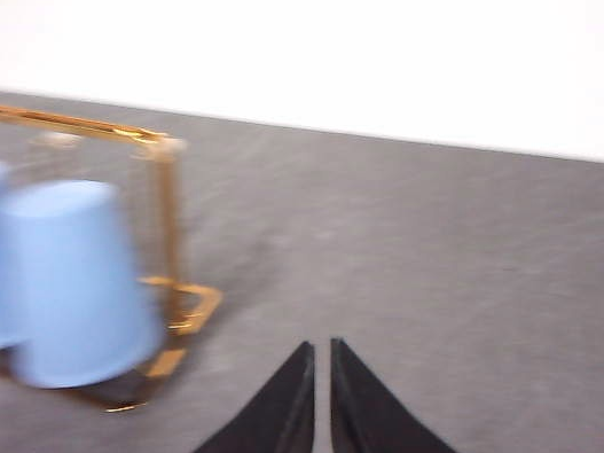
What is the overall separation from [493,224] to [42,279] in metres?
0.442

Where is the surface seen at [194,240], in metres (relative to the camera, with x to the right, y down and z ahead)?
(-0.108, 0.014, 0.525)

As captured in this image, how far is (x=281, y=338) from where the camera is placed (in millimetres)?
408

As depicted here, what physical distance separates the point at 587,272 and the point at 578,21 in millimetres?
335

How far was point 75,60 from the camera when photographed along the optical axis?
843 millimetres

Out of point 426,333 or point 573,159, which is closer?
point 426,333

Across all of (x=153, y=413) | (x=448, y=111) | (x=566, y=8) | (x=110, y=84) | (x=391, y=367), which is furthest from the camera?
(x=110, y=84)

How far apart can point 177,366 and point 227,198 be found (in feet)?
0.832

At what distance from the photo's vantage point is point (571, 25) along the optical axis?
63.4cm

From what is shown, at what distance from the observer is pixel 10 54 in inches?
34.15

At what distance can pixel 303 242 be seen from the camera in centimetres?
52.5

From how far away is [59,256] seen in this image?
11.49 inches

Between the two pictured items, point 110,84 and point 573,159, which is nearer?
point 573,159

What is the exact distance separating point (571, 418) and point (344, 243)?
9.96 inches

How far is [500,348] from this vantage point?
402 mm

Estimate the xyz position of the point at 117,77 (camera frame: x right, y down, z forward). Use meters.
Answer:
(-0.292, -0.236, 0.837)

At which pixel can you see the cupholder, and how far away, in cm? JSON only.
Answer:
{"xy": [167, 189], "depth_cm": 33.9}

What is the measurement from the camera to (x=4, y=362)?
15.21 inches
